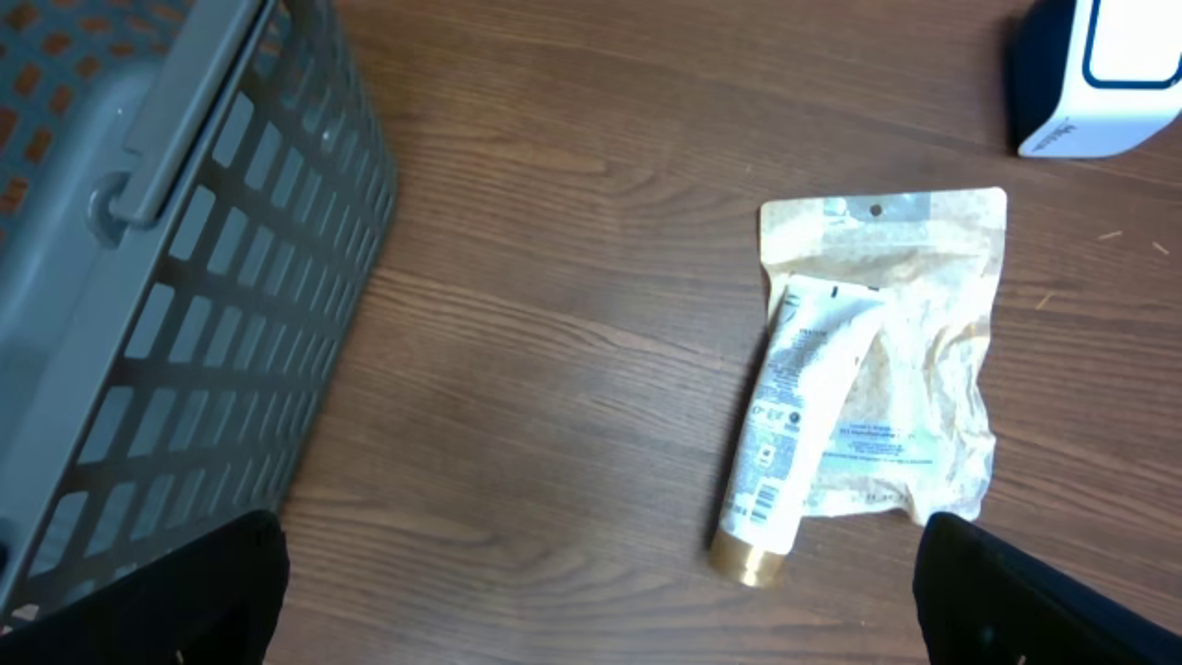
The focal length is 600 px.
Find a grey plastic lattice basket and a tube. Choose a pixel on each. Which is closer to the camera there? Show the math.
Grey plastic lattice basket: pixel (198, 163), depth ≈ 18.9 cm
Tube: pixel (832, 311), depth ≈ 41.7 cm
Compare the depths: 18.9 < 41.7
Closer to the camera: grey plastic lattice basket
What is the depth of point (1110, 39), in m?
0.405
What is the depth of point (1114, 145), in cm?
44.9
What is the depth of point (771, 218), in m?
0.456
